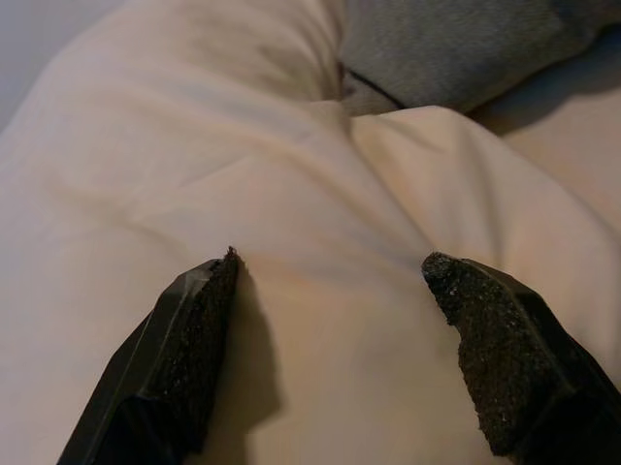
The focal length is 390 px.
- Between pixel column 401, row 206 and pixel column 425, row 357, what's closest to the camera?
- Pixel column 425, row 357.
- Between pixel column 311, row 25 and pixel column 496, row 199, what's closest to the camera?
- Pixel column 496, row 199.
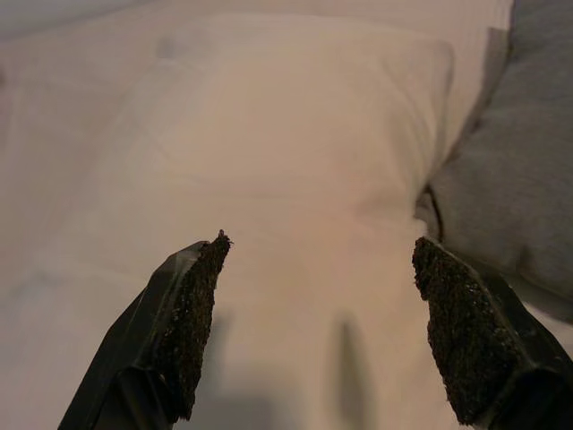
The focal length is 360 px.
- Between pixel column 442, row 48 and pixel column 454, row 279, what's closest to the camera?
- Pixel column 454, row 279.
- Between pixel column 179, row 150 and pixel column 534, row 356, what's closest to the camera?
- Pixel column 534, row 356.
